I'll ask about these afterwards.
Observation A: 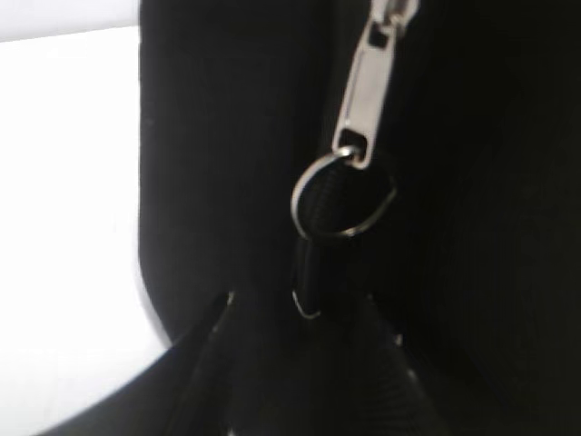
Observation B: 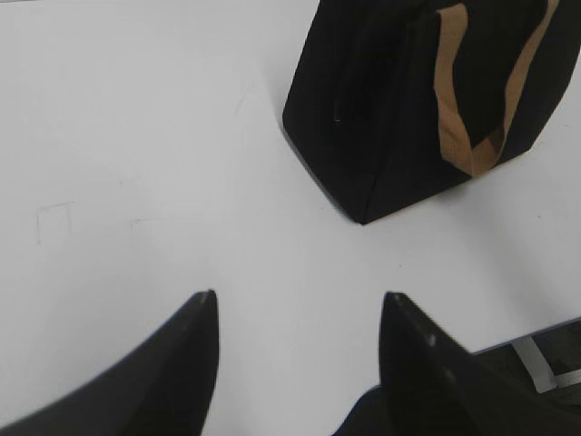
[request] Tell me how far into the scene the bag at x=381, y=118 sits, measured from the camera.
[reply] 34.0 centimeters
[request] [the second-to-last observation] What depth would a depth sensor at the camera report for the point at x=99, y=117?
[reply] 30.1 centimeters
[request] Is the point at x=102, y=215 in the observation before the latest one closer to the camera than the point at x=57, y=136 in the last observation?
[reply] yes
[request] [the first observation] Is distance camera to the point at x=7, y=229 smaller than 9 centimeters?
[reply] no
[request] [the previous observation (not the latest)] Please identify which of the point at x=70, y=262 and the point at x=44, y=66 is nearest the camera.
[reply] the point at x=70, y=262
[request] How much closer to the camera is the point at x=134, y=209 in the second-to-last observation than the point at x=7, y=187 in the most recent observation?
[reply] 17.7 centimeters
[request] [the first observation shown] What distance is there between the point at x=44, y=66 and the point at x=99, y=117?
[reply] 8.7 centimeters
